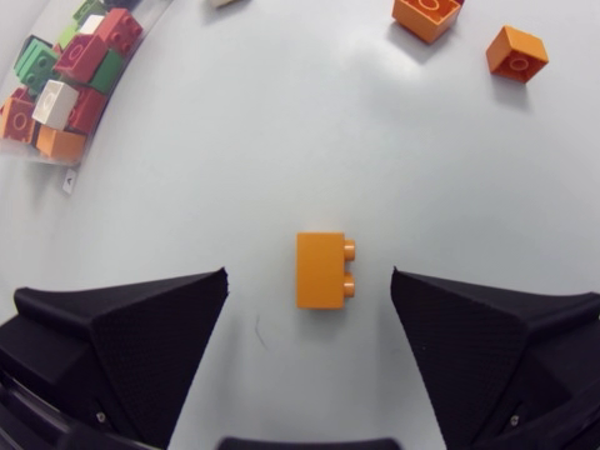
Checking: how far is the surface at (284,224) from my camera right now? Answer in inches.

5.8 in

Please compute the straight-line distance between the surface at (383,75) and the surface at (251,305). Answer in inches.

5.9 in

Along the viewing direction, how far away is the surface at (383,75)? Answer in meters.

0.142 m

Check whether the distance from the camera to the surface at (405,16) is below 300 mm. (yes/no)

Yes

